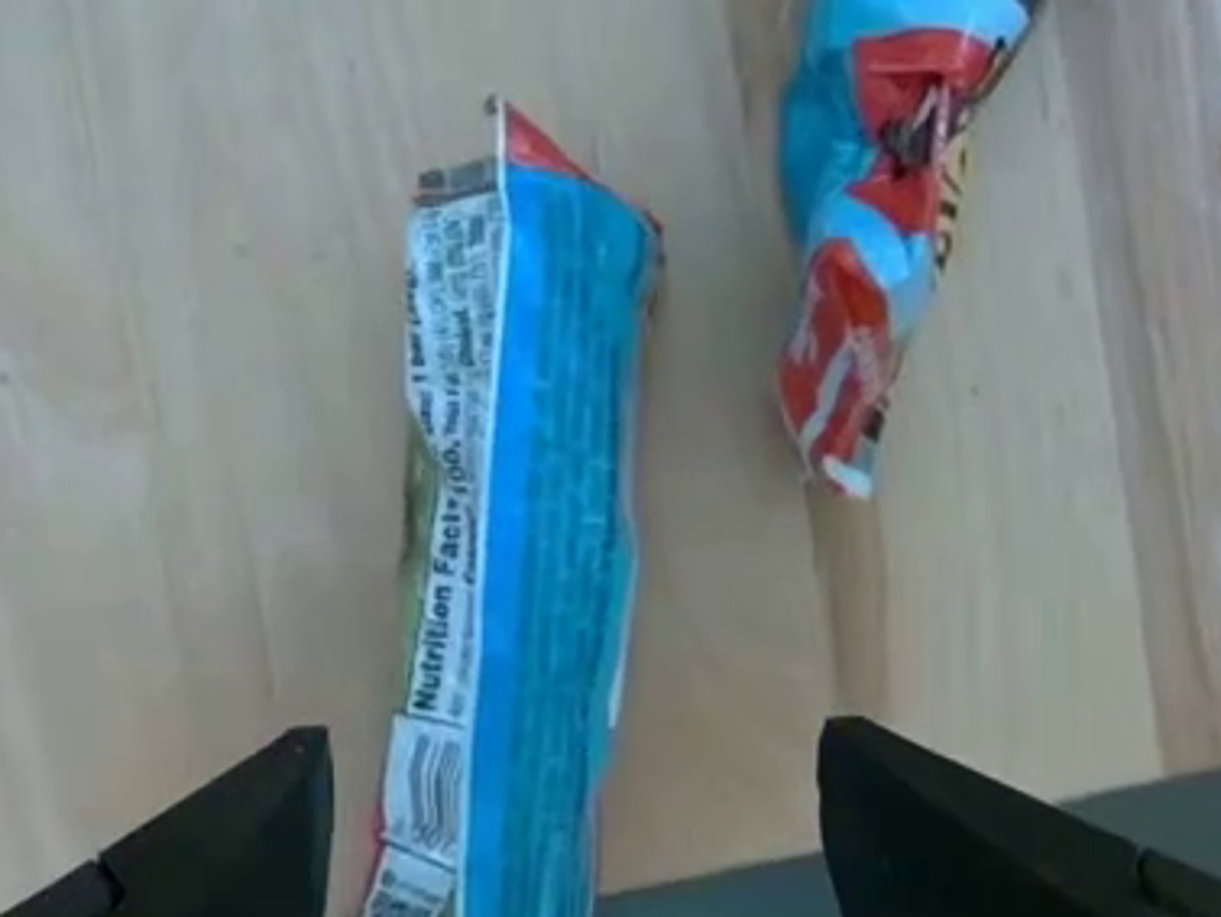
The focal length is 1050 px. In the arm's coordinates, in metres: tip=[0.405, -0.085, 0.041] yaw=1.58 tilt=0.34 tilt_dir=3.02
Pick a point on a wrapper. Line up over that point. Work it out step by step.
Wrapper: pixel (506, 626)
Spot straight below the gripper: (544, 721)
Gap right in the picture ≈ -0.005 m
Gap up in the picture ≈ 0.012 m
Picture right, in the arm's axes = (cos(yaw), sin(yaw)) = (cos(1.58), sin(1.58)) = (-0.009, 1.000)
Picture up, in the arm's axes = (-sin(yaw), cos(yaw)) = (-1.000, -0.009)
Move = gap right × picture right + gap up × picture up = -0.005 × (-0.009, 1.000) + 0.012 × (-1.000, -0.009) = (-0.012, -0.005) m
New position = tip + move = (0.405, -0.085) + (-0.012, -0.005) = (0.393, -0.090) m
Length of the move = √((-0.012)² + (-0.005)²) = 0.013 m
Lined up before the move (within 0.02 m)? 0.013 < 0.02, so yes
